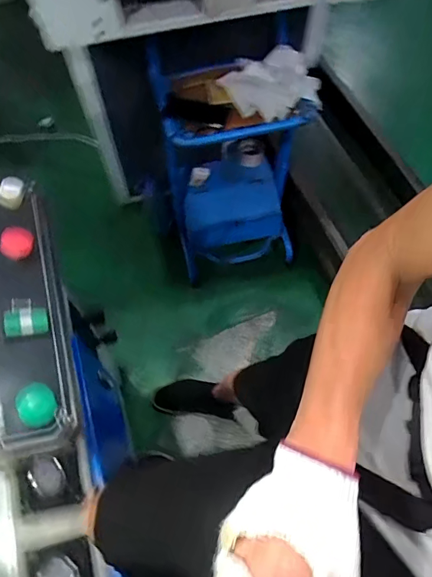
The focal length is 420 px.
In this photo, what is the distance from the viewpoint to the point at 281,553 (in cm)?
29.0

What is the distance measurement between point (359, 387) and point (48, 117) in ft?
6.535

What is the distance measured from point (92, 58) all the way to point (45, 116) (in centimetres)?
94.3

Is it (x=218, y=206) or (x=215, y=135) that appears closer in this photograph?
(x=215, y=135)

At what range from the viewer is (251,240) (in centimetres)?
152.2

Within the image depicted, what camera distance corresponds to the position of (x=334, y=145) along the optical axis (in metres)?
1.468

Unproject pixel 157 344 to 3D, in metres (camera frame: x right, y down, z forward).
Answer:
(-0.192, 0.184, 1.375)

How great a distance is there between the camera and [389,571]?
48.9 cm

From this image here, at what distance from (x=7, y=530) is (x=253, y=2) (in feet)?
3.188

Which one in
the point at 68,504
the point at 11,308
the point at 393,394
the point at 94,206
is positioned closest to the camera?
the point at 393,394

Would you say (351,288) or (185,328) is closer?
(351,288)

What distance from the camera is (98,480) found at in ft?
2.209

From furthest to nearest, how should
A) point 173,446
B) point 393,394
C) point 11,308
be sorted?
point 173,446, point 11,308, point 393,394

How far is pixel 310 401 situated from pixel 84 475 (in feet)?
1.498

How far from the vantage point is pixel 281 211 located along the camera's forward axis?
4.807 feet

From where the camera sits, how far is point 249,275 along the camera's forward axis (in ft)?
5.018

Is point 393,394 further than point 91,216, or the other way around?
point 91,216

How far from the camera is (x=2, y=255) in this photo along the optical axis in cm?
57.9

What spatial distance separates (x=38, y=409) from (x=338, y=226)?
121.1cm

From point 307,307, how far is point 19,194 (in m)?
1.103

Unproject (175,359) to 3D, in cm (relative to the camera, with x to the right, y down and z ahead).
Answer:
(-13.4, 23.3, 137.6)

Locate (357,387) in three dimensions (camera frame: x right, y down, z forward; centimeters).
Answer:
(12.3, 8.5, 36.0)

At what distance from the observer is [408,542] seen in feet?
1.318
